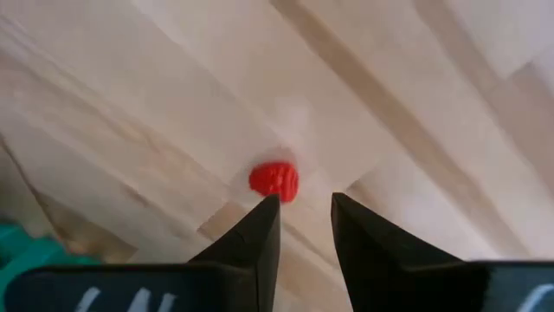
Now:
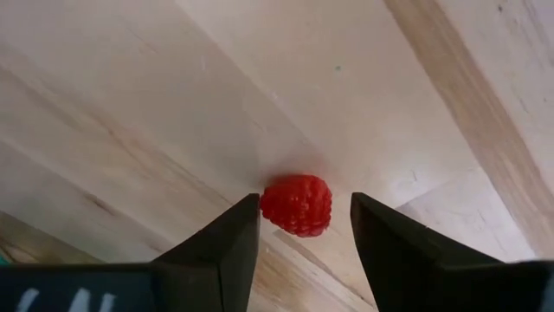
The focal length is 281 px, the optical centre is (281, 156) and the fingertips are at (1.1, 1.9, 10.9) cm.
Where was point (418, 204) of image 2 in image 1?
[366, 181]
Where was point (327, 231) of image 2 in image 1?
[296, 201]
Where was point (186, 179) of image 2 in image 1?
[197, 171]
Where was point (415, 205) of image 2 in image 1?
[364, 182]
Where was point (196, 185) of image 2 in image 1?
[203, 174]
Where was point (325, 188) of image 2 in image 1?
[294, 171]
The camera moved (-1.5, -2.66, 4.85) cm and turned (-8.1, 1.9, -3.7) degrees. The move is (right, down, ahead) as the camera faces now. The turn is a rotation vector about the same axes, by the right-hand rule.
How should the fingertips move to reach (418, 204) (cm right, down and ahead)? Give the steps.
In image 1: (366, 181)
Lens distortion: small
With the camera's turn undone = (366, 181) rotated by (8.1, -1.9, 3.7) degrees = (355, 146)
Disparity in x = 355 - 418 = -63 px
Pixels from centre = 355 - 281 = 74 px
Depth = (focal length * move right - pixels from centre * move ahead) / disparity = (281 * (-1.5) - 74 * 4.85) / (-63) = (-421.5 - 358.9) / (-63) = -780.4 / (-63) = 12.4 cm
Right of the camera = (x - centre x) * depth / focal length = (418 - 281) * 12.4 / 281 = 6.0 cm
Down from the camera = (y - centre y) * depth / focal length = (204 - 156) * 12.4 / 281 = 2.1 cm
From the fingertips = (right, down, depth) - fingertips = (6.0, 2.1, 12.4) - (1.1, 1.9, 10.9) = (4.9, 0.2, 1.5) cm
Between the fingers? no
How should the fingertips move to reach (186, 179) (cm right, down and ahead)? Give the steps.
In image 1: (197, 171)
Lens distortion: small
With the camera's turn undone = (197, 171) rotated by (8.1, -1.9, 3.7) degrees = (187, 125)
Disparity in y = 125 - 179 = -54 px
Pixels from centre = 125 - 156 = -31 px
Depth = (focal length * move down - pixels from centre * move ahead) / disparity = (281 * (-2.66) - (-31) * 4.85) / (-54) = (-747.46 - (-150.35)) / (-54) = -597.11 / (-54) = 11.1 cm
Right of the camera = (x - centre x) * depth / focal length = (186 - 281) * 11.1 / 281 = -3.8 cm
Down from the camera = (y - centre y) * depth / focal length = (179 - 156) * 11.1 / 281 = 0.9 cm
From the fingertips = (right, down, depth) - fingertips = (-3.8, 0.9, 11.1) - (1.1, 1.9, 10.9) = (-4.9, -1.0, 0.2) cm
Between the fingers? maybe
